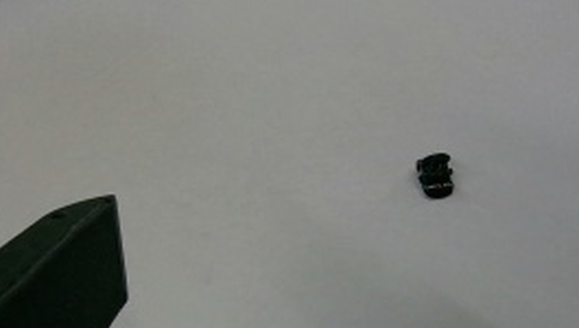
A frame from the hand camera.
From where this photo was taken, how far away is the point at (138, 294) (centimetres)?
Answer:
16.5 centimetres
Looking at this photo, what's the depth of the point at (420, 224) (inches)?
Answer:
6.2 inches
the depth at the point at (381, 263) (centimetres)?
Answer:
15.2 centimetres
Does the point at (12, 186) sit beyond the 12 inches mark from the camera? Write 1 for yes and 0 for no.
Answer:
0
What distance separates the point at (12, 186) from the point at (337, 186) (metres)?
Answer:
0.147 metres
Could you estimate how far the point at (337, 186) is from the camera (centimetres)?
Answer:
17.6 centimetres
